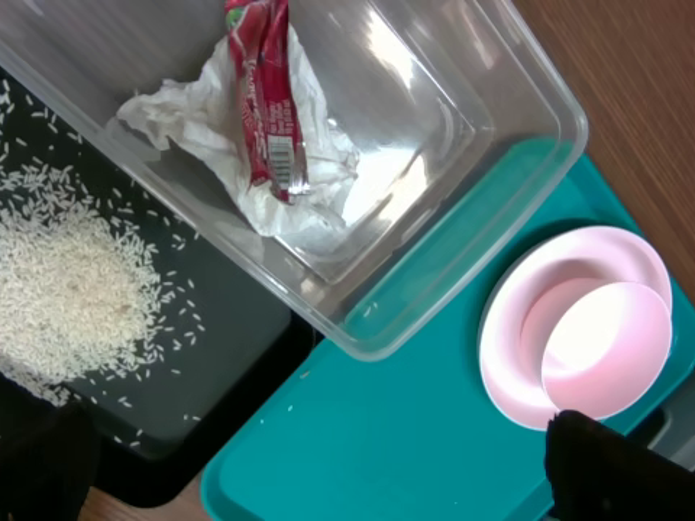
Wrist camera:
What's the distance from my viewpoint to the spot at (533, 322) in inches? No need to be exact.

15 in

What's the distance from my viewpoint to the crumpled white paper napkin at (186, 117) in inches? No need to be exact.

10 in

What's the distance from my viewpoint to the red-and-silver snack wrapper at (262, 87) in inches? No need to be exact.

11 in

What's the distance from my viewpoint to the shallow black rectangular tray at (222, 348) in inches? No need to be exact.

14 in

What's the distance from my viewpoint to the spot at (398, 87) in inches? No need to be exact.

13 in

